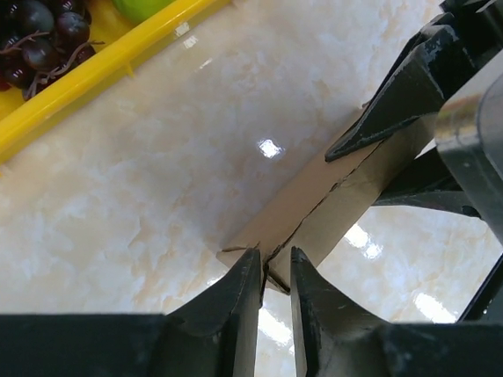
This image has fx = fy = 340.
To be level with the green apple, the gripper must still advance 19 centimetres.
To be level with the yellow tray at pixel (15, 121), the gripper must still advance 10 centimetres.
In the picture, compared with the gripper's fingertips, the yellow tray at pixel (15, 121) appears higher.
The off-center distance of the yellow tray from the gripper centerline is 16 centimetres left.
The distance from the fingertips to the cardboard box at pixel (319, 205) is 3 centimetres.
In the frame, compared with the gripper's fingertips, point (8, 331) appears lower.
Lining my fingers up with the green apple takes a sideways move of 10 centimetres left.
